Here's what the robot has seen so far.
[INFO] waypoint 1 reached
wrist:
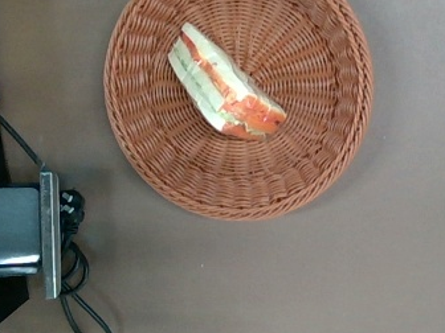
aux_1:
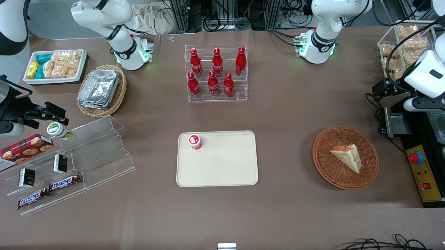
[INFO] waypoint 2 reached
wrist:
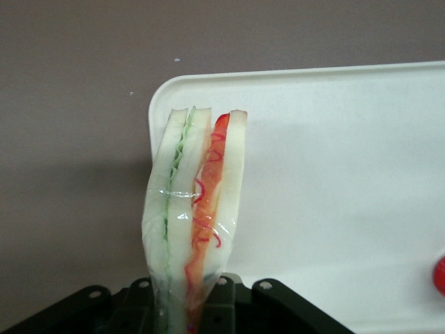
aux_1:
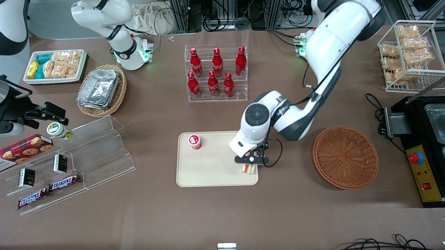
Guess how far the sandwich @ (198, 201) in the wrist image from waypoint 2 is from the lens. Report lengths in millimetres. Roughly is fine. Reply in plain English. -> That's 118 millimeters.
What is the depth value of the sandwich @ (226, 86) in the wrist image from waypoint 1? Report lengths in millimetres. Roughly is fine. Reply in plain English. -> The depth is 511 millimeters.
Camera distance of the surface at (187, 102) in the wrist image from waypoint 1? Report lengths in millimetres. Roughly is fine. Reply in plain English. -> 614 millimeters.
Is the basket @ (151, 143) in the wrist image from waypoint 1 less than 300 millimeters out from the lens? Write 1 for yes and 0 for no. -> 0
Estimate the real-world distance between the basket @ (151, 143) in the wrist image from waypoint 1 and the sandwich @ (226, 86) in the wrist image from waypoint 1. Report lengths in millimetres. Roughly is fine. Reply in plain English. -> Around 145 millimeters.
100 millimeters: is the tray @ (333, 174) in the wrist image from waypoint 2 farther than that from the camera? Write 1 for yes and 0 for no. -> 1
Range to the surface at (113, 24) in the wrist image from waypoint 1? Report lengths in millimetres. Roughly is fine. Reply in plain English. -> Roughly 626 millimeters.
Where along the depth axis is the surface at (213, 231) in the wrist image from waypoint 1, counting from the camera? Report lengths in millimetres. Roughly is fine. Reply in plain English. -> It's roughly 653 millimeters from the lens.
